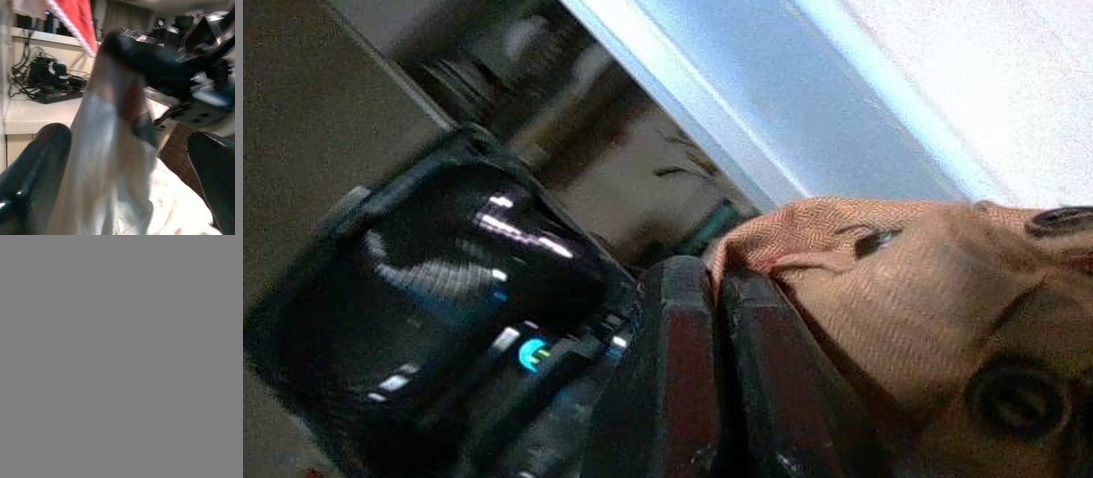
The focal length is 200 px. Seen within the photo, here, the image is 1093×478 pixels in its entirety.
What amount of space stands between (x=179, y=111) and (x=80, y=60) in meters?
0.901

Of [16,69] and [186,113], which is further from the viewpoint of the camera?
[16,69]

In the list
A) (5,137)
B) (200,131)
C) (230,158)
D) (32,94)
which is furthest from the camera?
(32,94)

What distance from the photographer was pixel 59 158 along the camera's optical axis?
0.268 feet

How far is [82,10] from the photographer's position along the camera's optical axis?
0.333 metres

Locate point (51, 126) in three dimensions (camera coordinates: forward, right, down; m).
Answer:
(0.089, -0.030, 0.004)

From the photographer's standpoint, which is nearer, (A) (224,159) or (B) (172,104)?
(A) (224,159)

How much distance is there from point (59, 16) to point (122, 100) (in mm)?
236

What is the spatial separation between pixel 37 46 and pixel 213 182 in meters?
0.977

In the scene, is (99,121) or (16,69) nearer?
(99,121)

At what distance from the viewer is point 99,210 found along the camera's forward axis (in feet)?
0.476

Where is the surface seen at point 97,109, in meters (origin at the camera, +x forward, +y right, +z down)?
(0.142, -0.014, -0.006)

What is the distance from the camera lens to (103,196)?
0.145 m

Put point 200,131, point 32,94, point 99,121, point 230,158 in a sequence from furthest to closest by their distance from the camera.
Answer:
point 32,94 → point 99,121 → point 200,131 → point 230,158

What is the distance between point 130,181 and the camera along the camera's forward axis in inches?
6.00

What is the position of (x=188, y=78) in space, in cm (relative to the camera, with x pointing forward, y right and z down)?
(13.4, 4.8, -2.6)

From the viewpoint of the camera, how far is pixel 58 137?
0.084m

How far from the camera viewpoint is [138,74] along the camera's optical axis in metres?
0.140

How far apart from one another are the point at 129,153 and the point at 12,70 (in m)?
0.667

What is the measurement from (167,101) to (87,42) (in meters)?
0.250

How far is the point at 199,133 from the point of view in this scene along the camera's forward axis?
9.6 centimetres

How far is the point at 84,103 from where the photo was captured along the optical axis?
0.144m
